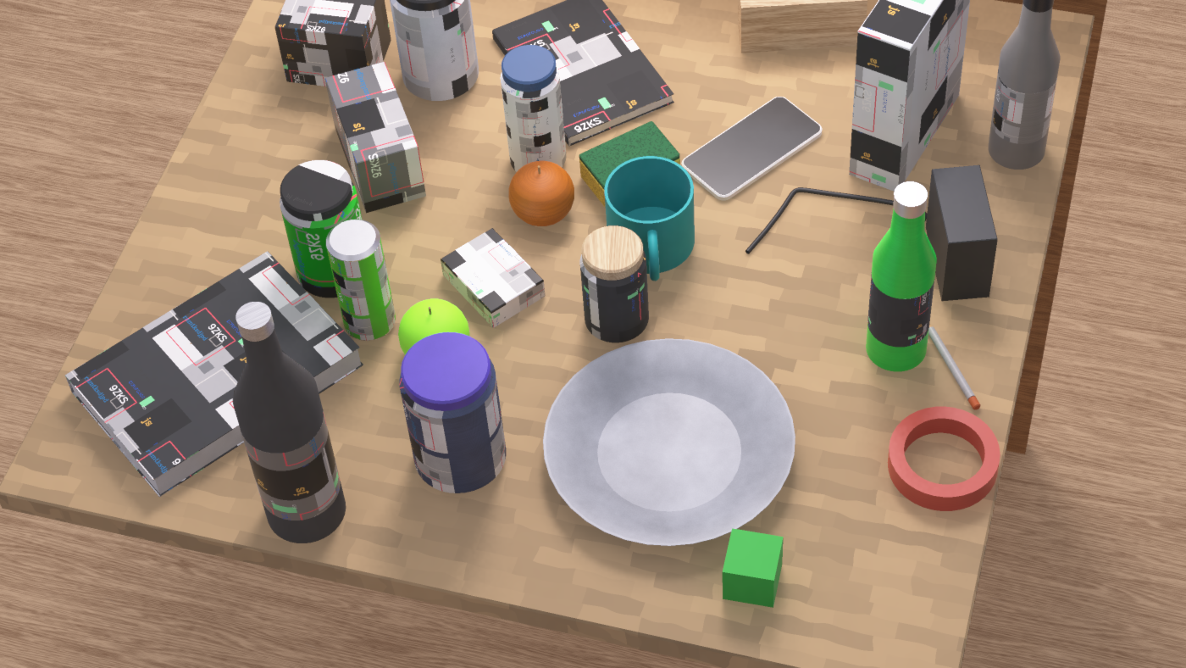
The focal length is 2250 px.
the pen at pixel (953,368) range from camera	2.21m.
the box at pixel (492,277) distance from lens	2.28m.
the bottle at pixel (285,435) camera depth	1.99m.
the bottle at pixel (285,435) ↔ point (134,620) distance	1.24m.
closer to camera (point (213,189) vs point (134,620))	Point (213,189).
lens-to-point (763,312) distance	2.27m.
